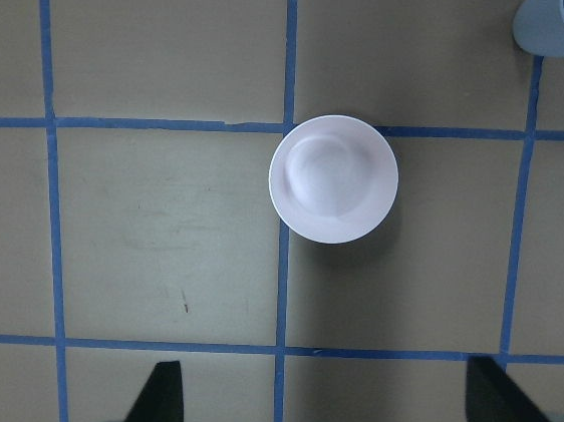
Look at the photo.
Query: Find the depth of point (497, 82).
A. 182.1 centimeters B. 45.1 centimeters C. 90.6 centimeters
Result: B
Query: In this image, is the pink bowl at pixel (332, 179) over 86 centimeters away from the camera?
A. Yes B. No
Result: B
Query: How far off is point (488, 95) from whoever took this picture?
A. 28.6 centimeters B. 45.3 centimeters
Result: B
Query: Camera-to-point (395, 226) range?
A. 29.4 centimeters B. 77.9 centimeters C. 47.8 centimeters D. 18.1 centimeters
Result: C
